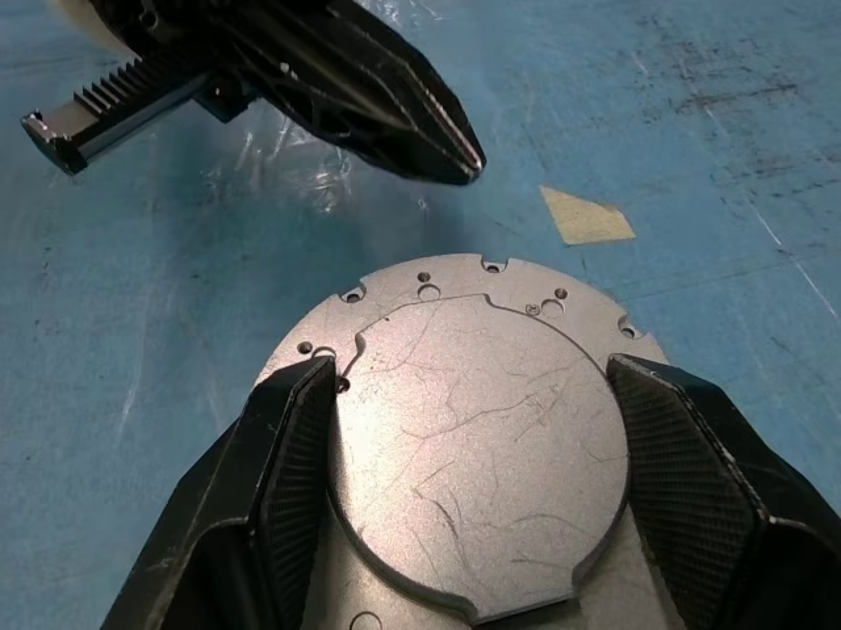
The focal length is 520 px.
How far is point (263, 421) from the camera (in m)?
0.08
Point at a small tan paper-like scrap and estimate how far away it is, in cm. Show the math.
Position in the image: (585, 222)
Edge pixels: (551, 214), (635, 237)
Size in pixels = √((635 − 551)² + (237 − 214)²) = 87 px
True size ≈ 2.9 cm
Distance from the camera = focal length × true size ÷ size in pixels = 520 × 2.9 ÷ 87 = 17.3 cm
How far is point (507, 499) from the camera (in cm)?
8.4
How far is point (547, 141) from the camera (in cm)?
20.1
